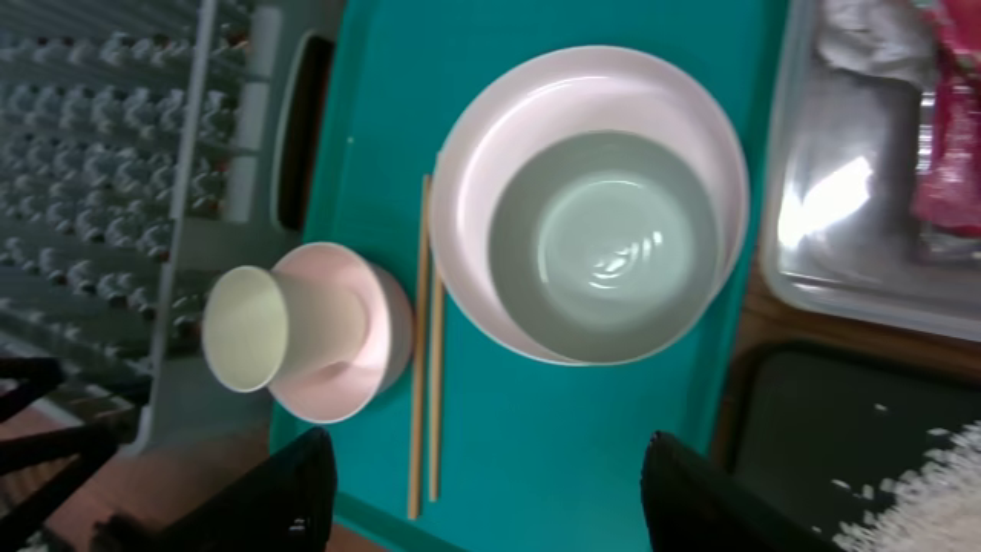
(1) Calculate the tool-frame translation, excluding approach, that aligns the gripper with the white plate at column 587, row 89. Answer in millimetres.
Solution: right 59 millimetres, up 48 millimetres
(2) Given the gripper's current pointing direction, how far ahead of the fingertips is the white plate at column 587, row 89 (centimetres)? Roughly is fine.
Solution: 25 centimetres
